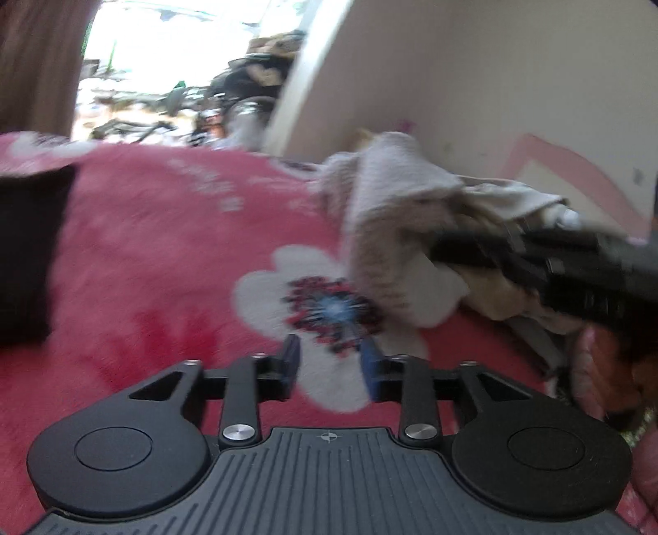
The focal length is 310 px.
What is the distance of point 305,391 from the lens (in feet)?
0.91

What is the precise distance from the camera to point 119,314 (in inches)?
10.52

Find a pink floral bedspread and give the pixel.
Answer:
(165, 246)

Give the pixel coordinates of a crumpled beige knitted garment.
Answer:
(390,214)

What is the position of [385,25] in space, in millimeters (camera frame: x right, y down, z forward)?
(304, -1502, 1368)

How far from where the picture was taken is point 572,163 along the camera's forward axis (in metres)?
1.10

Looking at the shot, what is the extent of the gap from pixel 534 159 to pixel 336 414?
5.299 feet

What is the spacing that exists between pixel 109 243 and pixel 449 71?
2.10 metres

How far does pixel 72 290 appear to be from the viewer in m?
0.25

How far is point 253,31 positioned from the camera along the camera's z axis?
7.150 feet

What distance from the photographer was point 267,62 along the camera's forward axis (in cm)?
161.4

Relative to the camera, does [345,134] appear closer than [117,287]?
No

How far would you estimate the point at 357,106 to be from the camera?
1.67 metres

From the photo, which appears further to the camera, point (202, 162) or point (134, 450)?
point (202, 162)

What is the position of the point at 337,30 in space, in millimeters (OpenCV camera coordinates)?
(14, -1371, 1311)

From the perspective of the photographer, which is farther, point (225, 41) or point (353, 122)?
point (225, 41)

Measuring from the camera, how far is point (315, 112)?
1605 mm

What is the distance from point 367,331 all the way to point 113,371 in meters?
0.28

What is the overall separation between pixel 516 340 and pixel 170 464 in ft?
1.83
